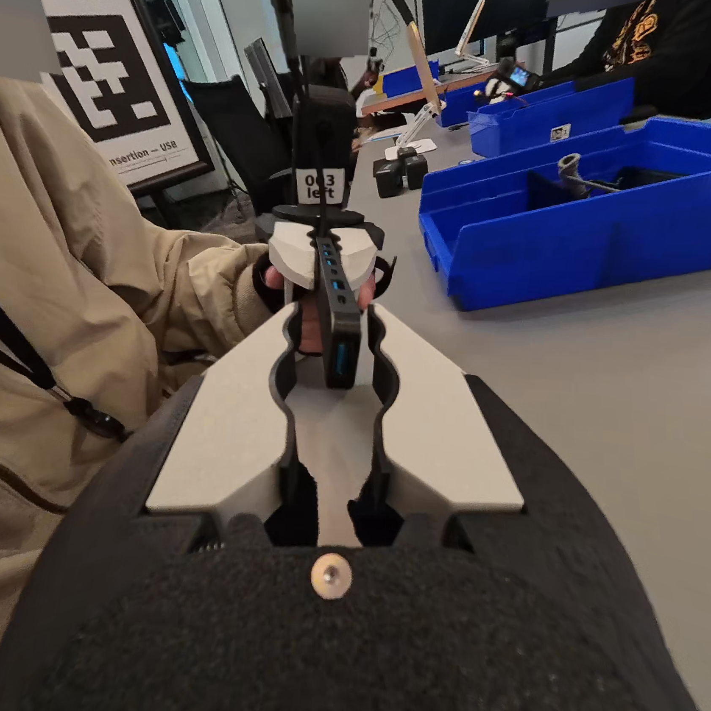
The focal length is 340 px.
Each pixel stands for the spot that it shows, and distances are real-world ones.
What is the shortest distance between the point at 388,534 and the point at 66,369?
0.883ft

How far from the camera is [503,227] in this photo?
12.12 inches

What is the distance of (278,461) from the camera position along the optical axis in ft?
0.232

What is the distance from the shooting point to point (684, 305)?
32.0cm

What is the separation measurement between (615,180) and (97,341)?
64.4 cm

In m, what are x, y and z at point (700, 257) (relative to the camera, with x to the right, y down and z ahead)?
(0.329, -0.095, 0.342)

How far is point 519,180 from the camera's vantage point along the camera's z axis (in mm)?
474

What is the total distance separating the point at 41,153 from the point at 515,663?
15.67 inches

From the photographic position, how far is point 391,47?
3847mm

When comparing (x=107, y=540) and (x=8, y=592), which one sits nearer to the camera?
(x=107, y=540)

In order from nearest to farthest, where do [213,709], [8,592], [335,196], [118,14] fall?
[213,709] < [8,592] < [335,196] < [118,14]

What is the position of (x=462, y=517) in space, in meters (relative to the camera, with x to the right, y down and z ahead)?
(0.019, 0.029, 0.064)

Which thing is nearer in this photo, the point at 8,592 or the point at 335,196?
the point at 8,592

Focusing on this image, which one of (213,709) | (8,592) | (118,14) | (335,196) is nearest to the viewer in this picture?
(213,709)

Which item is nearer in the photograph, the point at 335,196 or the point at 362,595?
the point at 362,595

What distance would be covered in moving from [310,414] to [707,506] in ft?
0.860

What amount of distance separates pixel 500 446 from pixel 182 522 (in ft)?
0.212

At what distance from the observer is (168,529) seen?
2.31 inches

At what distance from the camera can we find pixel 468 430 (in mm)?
80

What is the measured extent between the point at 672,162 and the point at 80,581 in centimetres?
61.3

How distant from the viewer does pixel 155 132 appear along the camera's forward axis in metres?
0.569

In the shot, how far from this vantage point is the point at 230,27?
3.984m

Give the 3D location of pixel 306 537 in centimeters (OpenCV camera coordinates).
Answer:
(-3.3, 12.0, 23.0)
